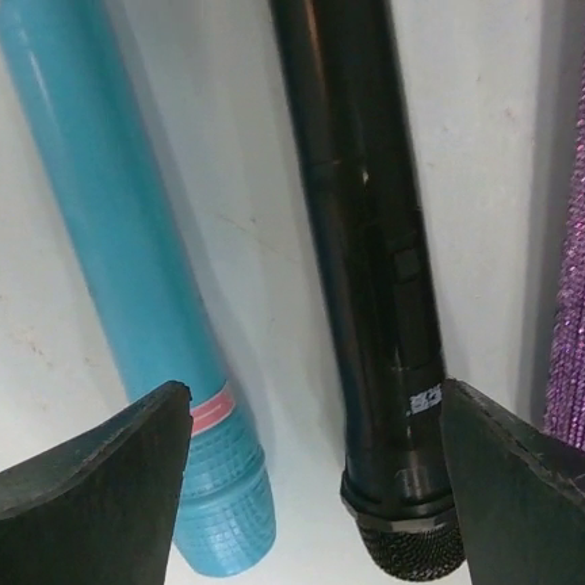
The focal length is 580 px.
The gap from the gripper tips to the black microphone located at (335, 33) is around 96 mm.
